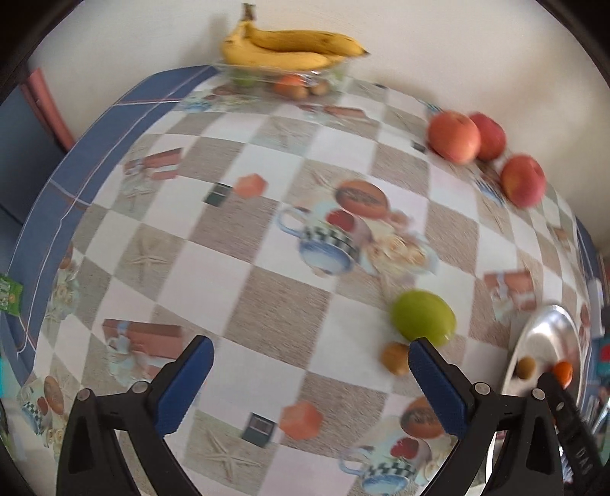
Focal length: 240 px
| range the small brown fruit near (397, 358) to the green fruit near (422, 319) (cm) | 3 |
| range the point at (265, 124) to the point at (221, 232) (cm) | 15 |
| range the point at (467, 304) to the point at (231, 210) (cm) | 23 |
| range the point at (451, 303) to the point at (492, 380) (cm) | 10 |
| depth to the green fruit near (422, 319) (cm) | 14 |
